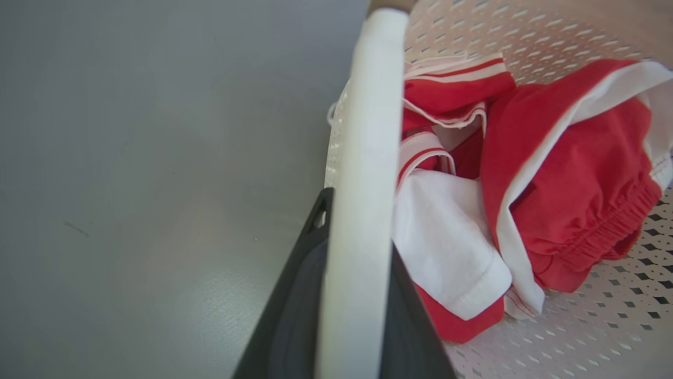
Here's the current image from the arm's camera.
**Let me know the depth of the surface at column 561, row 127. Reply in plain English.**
Its depth is about 12 centimetres.

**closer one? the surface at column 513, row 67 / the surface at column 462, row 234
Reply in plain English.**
Looks like the surface at column 462, row 234.

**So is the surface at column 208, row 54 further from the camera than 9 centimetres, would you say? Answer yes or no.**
Yes.

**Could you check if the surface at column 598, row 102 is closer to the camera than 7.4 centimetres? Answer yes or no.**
No.

